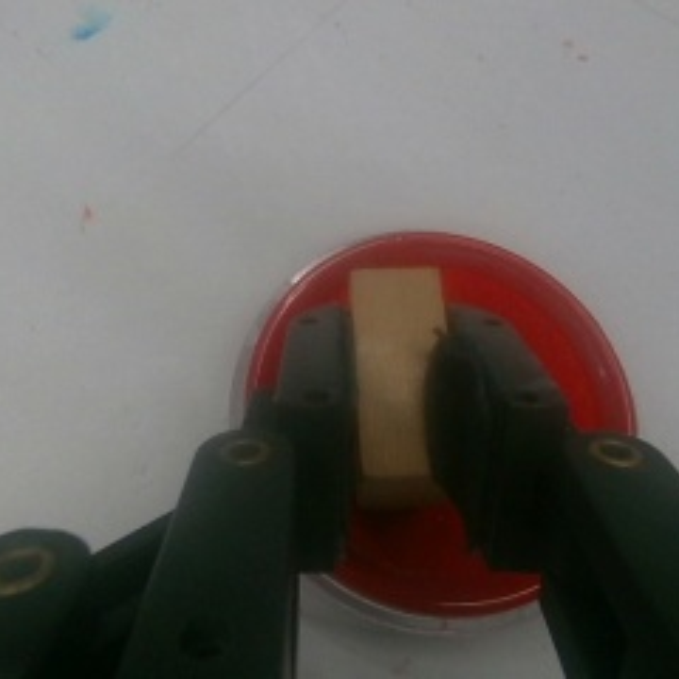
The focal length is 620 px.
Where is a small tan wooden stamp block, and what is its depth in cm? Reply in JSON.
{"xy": [397, 389], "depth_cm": 9.1}
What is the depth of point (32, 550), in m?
0.060
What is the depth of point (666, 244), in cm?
15.6
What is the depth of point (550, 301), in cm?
12.7
